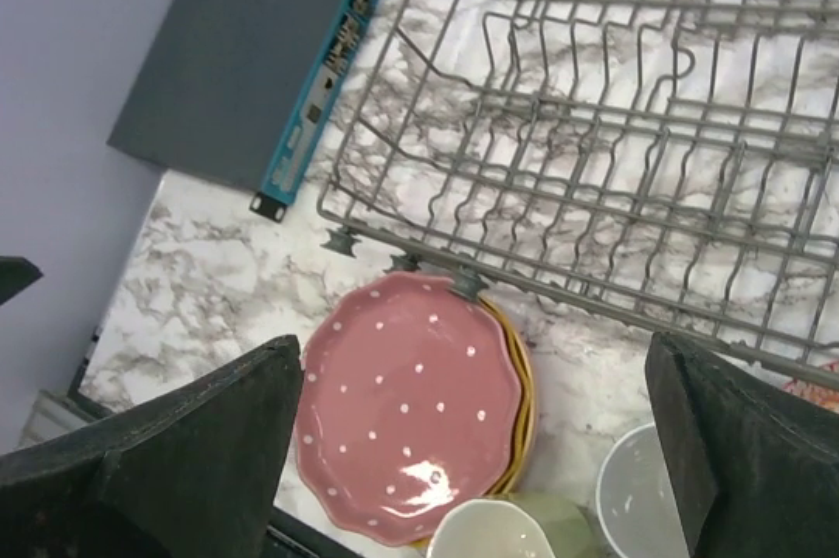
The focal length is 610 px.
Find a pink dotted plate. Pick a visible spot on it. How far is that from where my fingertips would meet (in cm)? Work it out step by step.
Where the fingertips would meet: pixel (477, 349), depth ≈ 14.9 cm
Pink dotted plate: pixel (411, 382), depth ≈ 46.3 cm
Ahead = object depth - fingertip depth = 46.3 - 14.9 = 31.4 cm
Right of the fingertips ≈ -6.2 cm
Down from the fingertips ≈ 6.6 cm
Distance = √(ahead² + right² + down²) = √(31.4² + (-6.2)² + 6.6²) = 32.7 cm
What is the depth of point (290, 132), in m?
0.609
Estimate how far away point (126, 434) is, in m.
0.087
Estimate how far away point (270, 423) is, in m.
0.129
